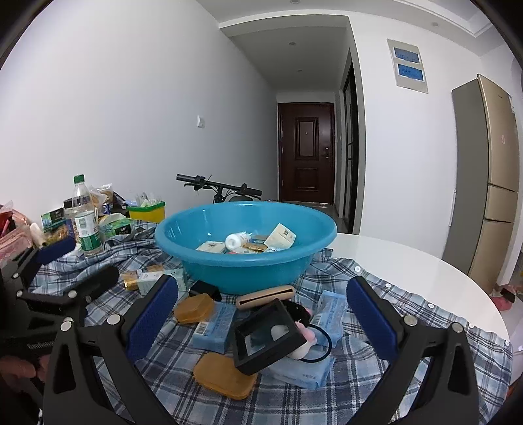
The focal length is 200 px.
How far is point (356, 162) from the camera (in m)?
2.24
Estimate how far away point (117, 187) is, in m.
0.79
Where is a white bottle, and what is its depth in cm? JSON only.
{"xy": [235, 240], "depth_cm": 44.0}
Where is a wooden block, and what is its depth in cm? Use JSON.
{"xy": [265, 296], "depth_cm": 22.6}
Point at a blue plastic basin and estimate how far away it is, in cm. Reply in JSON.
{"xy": [244, 264], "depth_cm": 23.0}
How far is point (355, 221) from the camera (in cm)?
173.0
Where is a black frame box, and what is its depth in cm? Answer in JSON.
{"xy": [267, 337], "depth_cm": 18.7}
